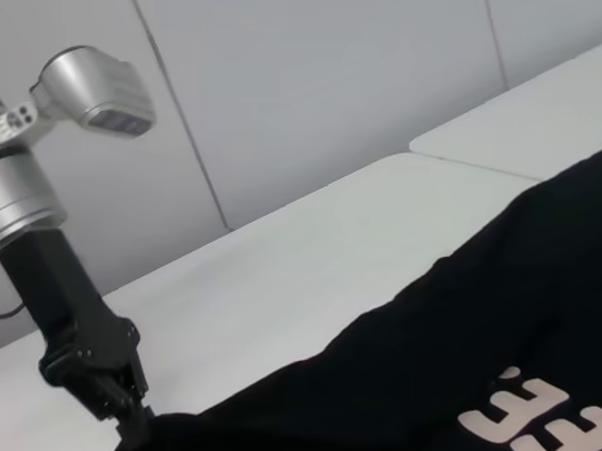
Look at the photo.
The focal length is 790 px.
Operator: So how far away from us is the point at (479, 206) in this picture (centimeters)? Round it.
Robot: 68 cm
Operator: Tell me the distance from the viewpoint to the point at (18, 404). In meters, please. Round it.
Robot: 0.65 m
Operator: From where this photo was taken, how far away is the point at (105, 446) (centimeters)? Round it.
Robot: 55 cm
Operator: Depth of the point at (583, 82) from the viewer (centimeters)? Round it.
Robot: 89 cm
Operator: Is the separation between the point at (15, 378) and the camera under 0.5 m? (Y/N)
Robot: N
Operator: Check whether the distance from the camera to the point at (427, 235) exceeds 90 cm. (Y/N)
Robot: N
